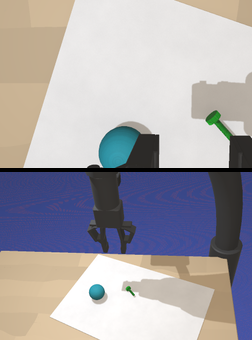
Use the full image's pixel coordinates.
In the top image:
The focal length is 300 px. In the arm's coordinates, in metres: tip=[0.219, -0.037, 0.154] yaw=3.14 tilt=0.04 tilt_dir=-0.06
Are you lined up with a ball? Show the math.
Ball: at (117, 146)
Spot straight below the gripper: (189, 91)
Error right in the picture ≈ -0.059 m
Error up in the picture ≈ -0.039 m
Picture right, in the arm's axes = (cos(yaw), sin(yaw)) = (cos(3.14), sin(3.14)) = (-1.000, 0.002)
Picture up, in the arm's axes = (-sin(yaw), cos(yaw)) = (-0.002, -1.000)
Move = error right × picture right + error up × picture up = -0.059 × (-1.000, 0.002) + (-0.039) × (-0.002, -1.000) = (0.059, 0.039) m
Goal = tip + move = (0.219, -0.037) + (0.059, 0.039) = (0.278, 0.002) m
Length of the move = √(0.059² + 0.039²) = 0.071 m
Lined up (within 0.02 m)? 0.071 ≥ 0.02, so no
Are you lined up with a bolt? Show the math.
Bolt: at (220, 125)
Spot straight below the gripper: (189, 91)
Error right in the picture ≈ 0.029 m
Error up in the picture ≈ -0.028 m
Picture right, in the arm's axes = (cos(yaw), sin(yaw)) = (cos(3.14), sin(3.14)) = (-1.000, 0.002)
Picture up, in the arm's axes = (-sin(yaw), cos(yaw)) = (-0.002, -1.000)
Move = error right × picture right + error up × picture up = 0.029 × (-1.000, 0.002) + (-0.028) × (-0.002, -1.000) = (-0.029, 0.028) m
Goal = tip + move = (0.219, -0.037) + (-0.029, 0.028) = (0.190, -0.009) m
Length of the move = √((-0.029)² + 0.028²) = 0.040 m
Lined up (within 0.02 m)? 0.040 ≥ 0.02, so no
